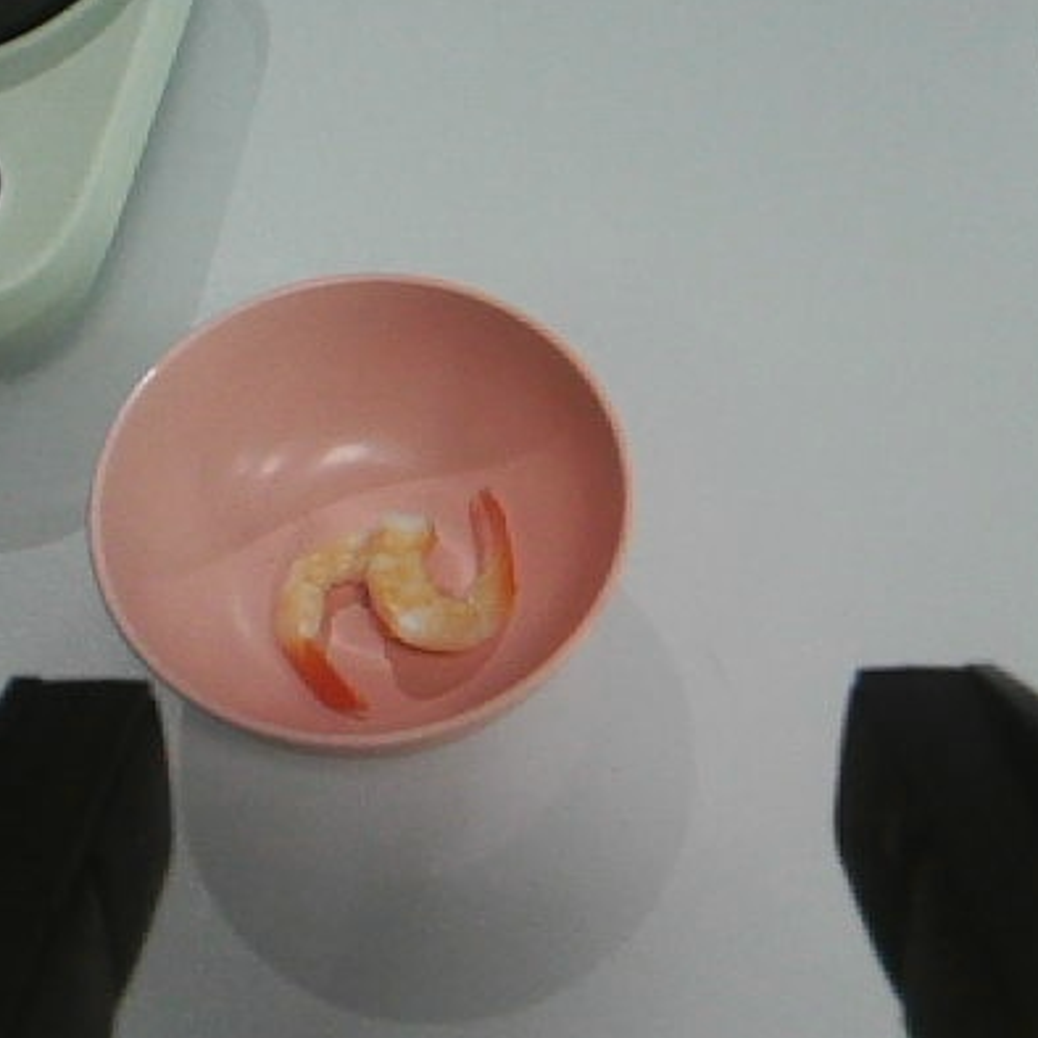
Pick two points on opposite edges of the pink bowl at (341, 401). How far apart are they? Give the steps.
True size ≈ 13.2 cm
Edges: (90, 513), (628, 513)
Size in pixels = 628 − 90 = 538 px
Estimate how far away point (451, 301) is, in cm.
35.5
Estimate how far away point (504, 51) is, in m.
0.498
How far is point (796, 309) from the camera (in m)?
0.430
